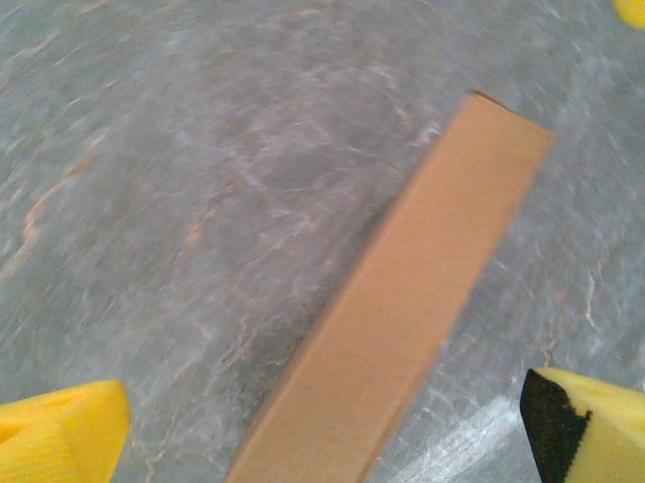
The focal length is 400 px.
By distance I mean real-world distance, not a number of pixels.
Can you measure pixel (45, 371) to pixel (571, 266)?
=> Just about 0.394m.
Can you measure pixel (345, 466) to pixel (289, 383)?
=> Just about 0.033m.
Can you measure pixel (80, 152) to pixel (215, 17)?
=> Just about 0.158m.
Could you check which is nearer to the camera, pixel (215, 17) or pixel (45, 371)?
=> Pixel (45, 371) is nearer.
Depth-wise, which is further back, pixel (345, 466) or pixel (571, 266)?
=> Looks like pixel (571, 266).
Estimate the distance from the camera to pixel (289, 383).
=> Somewhere near 0.140m.
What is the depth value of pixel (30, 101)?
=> The depth is 0.300m.
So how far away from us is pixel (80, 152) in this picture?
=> Looks like 0.295m.
